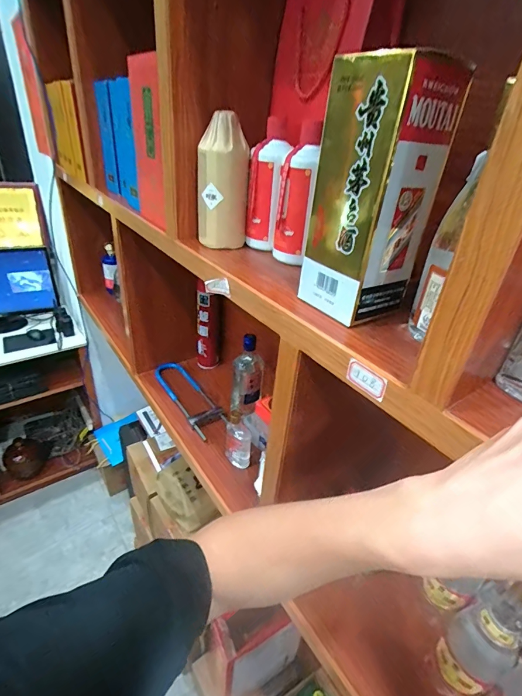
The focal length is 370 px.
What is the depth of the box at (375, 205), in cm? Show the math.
Edges: (428, 49), (342, 325)
True size: about 29.8 cm
Apparent size = sqrt((428 - 342)^2 + (325 - 49)^2) = 289 px
Depth = focal length * true size / apparent size = 370 * 29.8 / 289 = 38.2 cm
